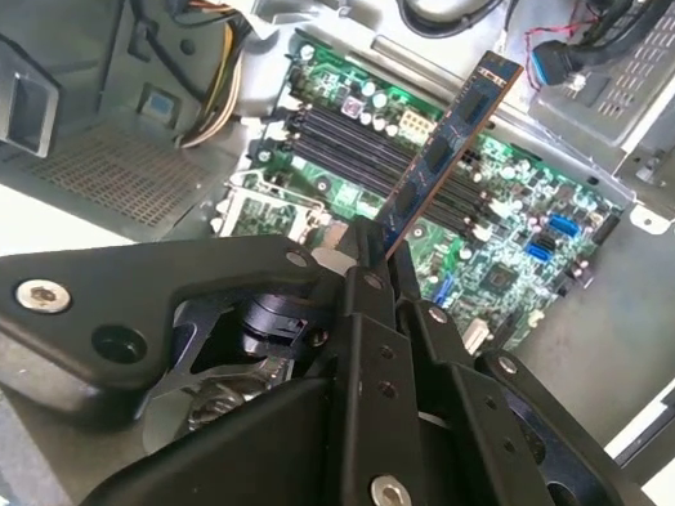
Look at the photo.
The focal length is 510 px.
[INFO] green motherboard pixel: column 514, row 215
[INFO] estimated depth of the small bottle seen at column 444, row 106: not in frame
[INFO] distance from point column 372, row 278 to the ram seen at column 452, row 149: 44mm
